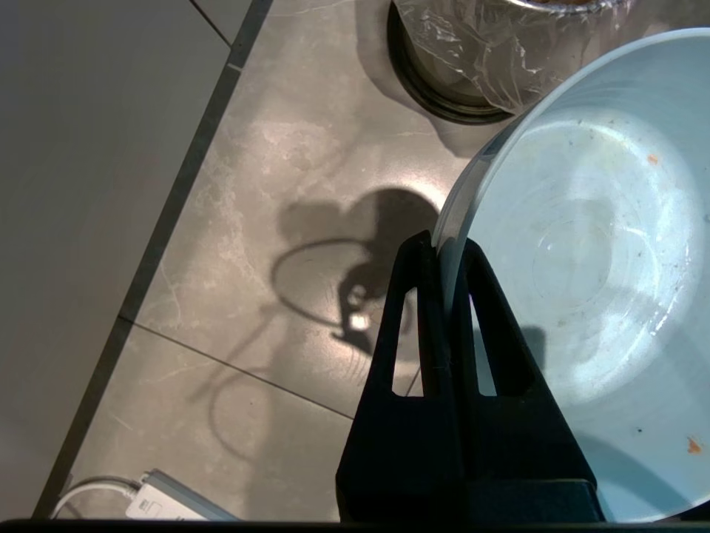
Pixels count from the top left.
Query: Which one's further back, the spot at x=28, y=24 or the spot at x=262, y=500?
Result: The spot at x=262, y=500.
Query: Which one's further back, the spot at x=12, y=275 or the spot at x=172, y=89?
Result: The spot at x=172, y=89.
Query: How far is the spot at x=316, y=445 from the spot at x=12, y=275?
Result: Approx. 17.4 inches.
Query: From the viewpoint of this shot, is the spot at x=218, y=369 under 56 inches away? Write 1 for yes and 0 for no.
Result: 1
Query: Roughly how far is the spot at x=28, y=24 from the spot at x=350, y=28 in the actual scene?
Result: Approx. 17.0 inches.
